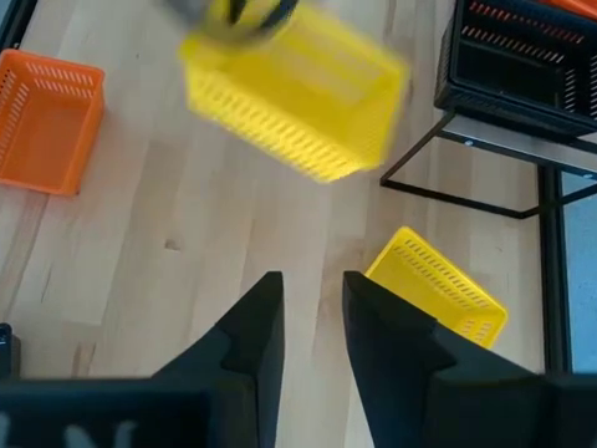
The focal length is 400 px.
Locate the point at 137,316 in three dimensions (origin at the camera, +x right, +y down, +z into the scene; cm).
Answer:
(-17.6, 10.1, 42.8)

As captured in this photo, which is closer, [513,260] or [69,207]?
[69,207]

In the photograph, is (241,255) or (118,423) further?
(241,255)

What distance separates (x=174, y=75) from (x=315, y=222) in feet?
0.88

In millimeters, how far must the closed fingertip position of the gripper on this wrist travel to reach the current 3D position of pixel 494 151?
359

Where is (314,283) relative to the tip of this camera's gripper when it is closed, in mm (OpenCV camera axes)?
(13, 52, 368)

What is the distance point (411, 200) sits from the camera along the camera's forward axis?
53.4cm

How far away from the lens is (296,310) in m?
0.46

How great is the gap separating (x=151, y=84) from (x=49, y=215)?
0.684 feet

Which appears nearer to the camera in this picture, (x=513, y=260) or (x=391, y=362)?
(x=391, y=362)

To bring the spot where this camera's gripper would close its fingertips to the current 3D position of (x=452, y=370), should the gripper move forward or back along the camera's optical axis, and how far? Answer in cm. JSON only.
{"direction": "back", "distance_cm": 5.0}

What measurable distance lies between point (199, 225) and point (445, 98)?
29.4 centimetres

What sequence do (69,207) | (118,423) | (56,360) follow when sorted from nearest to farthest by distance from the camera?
1. (118,423)
2. (56,360)
3. (69,207)

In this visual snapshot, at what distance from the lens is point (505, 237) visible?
1.787 ft

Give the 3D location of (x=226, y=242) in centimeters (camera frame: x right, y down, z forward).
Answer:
(-8.5, 2.1, 47.1)

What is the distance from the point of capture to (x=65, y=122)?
0.47 metres

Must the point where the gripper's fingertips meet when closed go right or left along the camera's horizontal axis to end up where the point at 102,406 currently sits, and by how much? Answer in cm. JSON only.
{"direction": "left", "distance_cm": 2.1}

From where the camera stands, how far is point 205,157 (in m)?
0.50

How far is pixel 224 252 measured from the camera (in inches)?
18.39

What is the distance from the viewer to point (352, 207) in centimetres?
51.5

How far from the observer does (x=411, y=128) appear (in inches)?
22.20

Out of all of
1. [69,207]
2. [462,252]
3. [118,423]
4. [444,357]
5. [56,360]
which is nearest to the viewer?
[118,423]

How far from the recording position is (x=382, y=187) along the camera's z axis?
53.1 cm

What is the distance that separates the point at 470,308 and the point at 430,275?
60mm

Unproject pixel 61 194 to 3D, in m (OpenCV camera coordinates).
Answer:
(-0.256, -0.032, 0.417)

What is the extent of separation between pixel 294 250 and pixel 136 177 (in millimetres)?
210

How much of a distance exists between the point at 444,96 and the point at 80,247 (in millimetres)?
407
